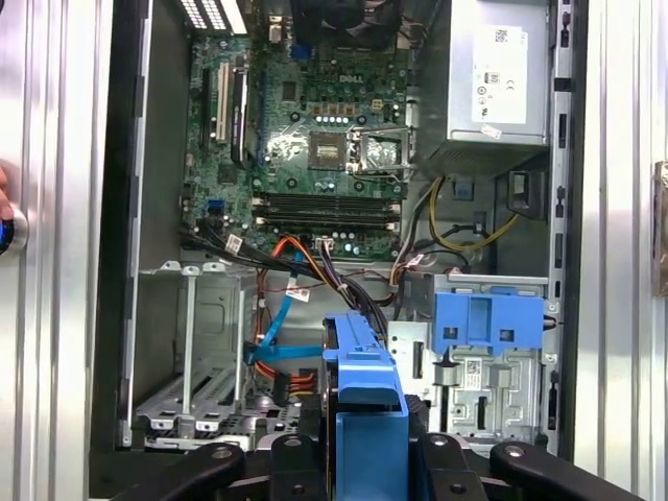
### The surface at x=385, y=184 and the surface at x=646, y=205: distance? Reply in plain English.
The distance separating the surface at x=385, y=184 and the surface at x=646, y=205 is roughly 31cm.

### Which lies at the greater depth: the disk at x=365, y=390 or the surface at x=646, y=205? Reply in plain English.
Comparing the disk at x=365, y=390 with the surface at x=646, y=205, the object at greater depth is the surface at x=646, y=205.

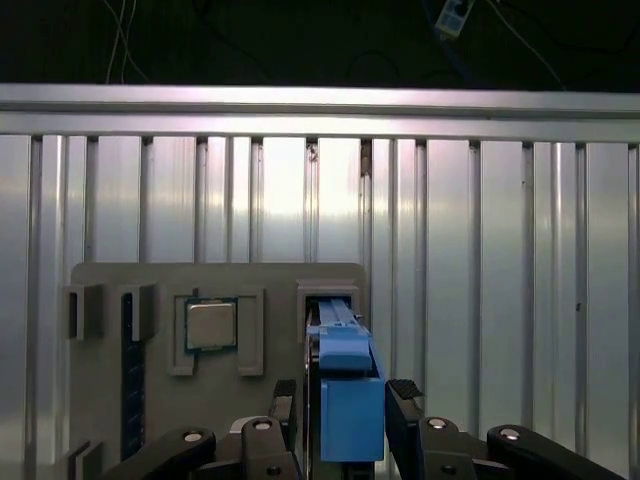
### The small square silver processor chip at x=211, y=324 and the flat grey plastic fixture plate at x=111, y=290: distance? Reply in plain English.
The distance separating the small square silver processor chip at x=211, y=324 and the flat grey plastic fixture plate at x=111, y=290 is roughly 8cm.

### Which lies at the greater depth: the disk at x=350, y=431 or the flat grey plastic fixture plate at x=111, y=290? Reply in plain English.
Comparing the disk at x=350, y=431 with the flat grey plastic fixture plate at x=111, y=290, the object at greater depth is the flat grey plastic fixture plate.

